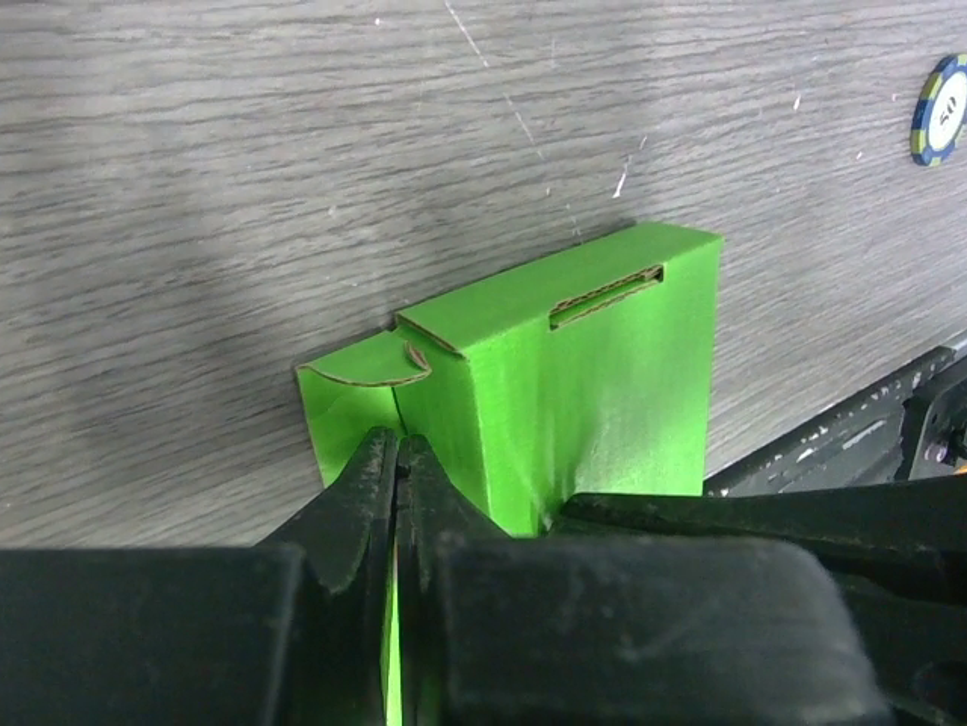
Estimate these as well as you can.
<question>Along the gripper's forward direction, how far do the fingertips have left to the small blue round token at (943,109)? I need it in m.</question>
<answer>about 0.149 m</answer>
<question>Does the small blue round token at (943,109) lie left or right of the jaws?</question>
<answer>right</answer>
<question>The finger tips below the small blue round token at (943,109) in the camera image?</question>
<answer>yes</answer>
